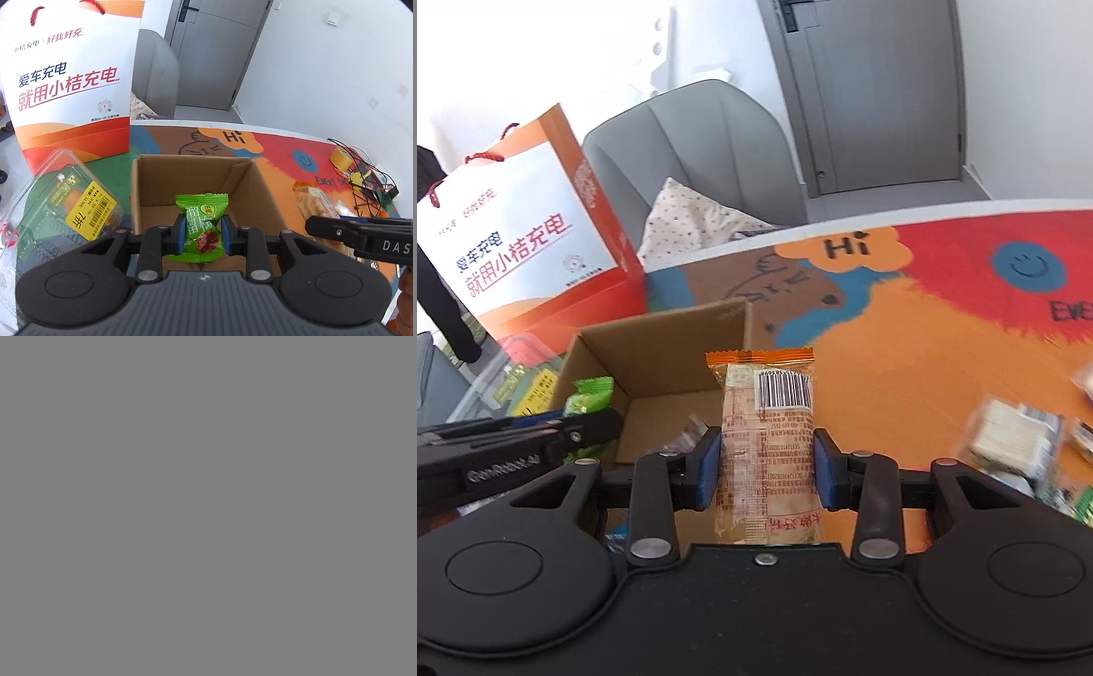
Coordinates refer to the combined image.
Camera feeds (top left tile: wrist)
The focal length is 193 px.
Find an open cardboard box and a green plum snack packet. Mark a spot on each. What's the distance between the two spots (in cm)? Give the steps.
Open cardboard box: pixel (191, 181), depth ~ 24.8 cm
Green plum snack packet: pixel (200, 227), depth ~ 13.9 cm
Offset across the image ~ 3.3 cm
Depth offset = 24.8 - 13.9 = 10.9 cm
Distance = sqrt(offset across the image**2 + depth offset**2) = sqrt(3.3**2 + 10.9**2) = 11.4 cm
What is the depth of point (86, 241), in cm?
16.3
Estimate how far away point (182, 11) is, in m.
1.17
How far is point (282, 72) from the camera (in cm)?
125.3
